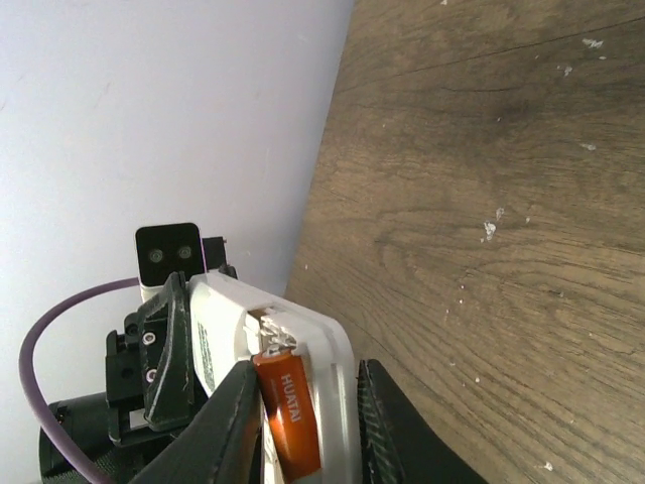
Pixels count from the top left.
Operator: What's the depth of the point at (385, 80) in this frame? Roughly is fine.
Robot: 0.47 m.
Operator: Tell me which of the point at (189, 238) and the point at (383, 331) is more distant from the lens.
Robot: The point at (383, 331).
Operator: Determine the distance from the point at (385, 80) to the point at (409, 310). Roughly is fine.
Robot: 0.28 m.
